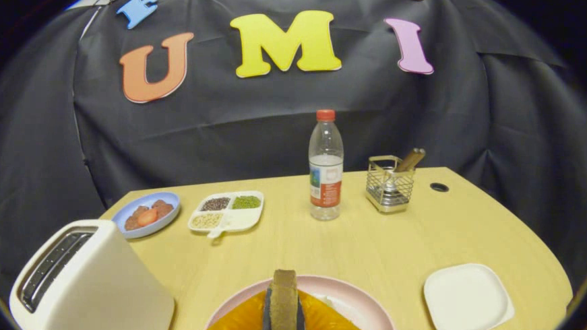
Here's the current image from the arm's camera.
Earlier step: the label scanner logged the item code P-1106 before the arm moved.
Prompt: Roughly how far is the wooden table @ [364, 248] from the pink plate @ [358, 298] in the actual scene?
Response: I get 13.2 cm.

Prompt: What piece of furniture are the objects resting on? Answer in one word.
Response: Table

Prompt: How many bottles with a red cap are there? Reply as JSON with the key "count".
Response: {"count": 1}

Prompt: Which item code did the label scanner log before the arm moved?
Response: The label scanner logged item code P-1106.

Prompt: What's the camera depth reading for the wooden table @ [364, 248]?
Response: Its depth is about 31.9 cm.

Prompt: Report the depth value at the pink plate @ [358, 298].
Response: Estimated at 19.6 cm.

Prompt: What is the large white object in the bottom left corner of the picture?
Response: It is a white toaster.

